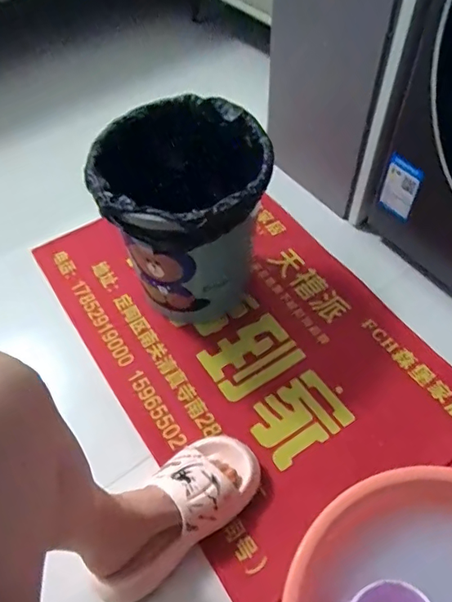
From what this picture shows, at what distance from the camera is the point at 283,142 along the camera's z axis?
3.582ft

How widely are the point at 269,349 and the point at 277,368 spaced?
3.8 centimetres

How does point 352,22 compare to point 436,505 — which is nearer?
point 436,505

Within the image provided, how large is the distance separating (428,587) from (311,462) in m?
0.218

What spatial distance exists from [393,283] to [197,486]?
55.6 cm

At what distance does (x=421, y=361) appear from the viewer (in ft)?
2.652

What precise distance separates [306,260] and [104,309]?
40.1cm

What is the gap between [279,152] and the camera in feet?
3.631

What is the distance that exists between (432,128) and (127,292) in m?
0.583

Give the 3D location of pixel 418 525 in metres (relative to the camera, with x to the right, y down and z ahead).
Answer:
(0.240, 0.280, 0.582)

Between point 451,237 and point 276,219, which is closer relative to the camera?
point 451,237

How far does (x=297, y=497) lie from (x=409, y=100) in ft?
2.033

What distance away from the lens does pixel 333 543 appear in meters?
0.573

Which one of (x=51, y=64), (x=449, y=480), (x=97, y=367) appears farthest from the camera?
(x=51, y=64)

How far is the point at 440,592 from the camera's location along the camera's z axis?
0.580 m

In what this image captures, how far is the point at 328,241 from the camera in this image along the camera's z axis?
0.948m

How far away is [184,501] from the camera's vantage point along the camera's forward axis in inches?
24.02

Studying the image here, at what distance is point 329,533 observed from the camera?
1.876ft

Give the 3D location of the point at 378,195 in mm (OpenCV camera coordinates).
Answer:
(285, -195, 912)

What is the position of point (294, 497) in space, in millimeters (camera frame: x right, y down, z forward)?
(100, 289, 689)

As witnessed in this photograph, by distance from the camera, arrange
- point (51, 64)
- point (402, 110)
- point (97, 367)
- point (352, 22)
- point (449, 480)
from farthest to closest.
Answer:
point (51, 64) → point (352, 22) → point (97, 367) → point (402, 110) → point (449, 480)

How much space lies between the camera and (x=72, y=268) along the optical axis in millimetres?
955
